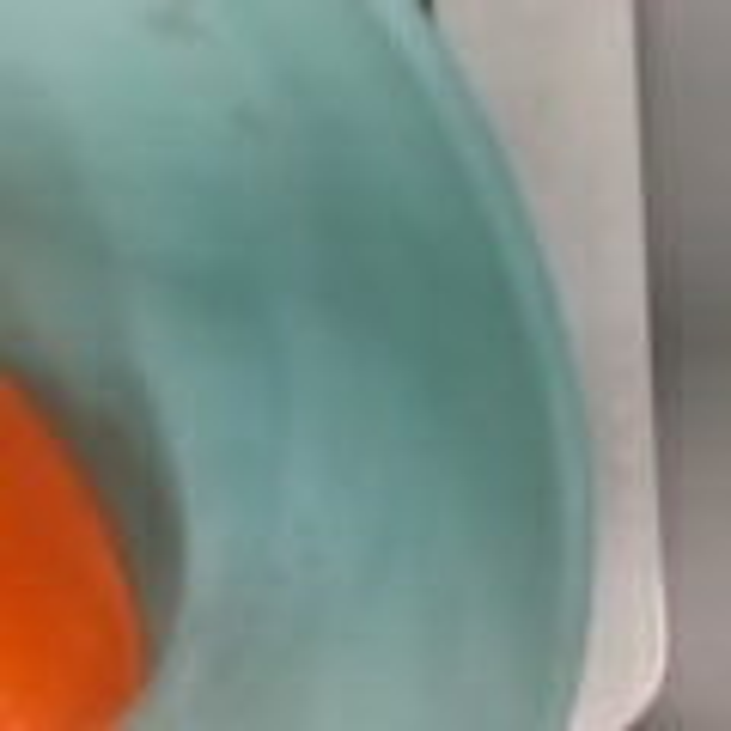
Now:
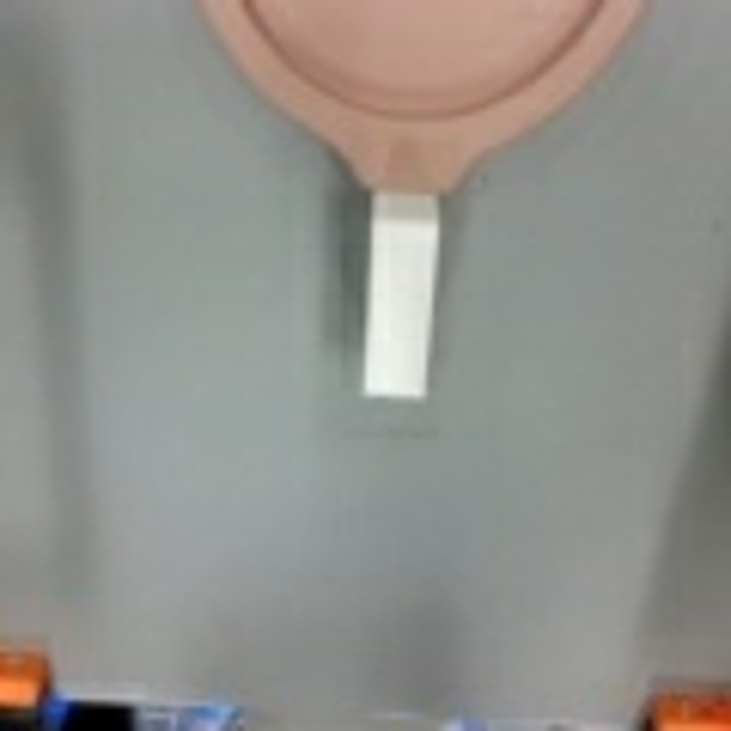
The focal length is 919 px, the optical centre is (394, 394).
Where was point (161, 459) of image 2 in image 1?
out of view
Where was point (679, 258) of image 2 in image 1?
out of view
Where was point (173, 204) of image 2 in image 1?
out of view
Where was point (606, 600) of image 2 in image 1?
out of view
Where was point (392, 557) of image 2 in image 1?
out of view
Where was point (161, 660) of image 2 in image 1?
out of view
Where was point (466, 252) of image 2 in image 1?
out of view
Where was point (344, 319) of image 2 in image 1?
out of view
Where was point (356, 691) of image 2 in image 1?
out of view
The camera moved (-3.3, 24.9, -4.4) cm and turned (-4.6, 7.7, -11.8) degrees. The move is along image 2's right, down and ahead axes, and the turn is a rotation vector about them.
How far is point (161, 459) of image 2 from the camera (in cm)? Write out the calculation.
In image 1: out of view, so can't triangulate
Depth: about 35.2 cm
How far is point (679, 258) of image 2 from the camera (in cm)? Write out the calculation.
In image 1: out of view, so can't triangulate
Depth: about 30.9 cm
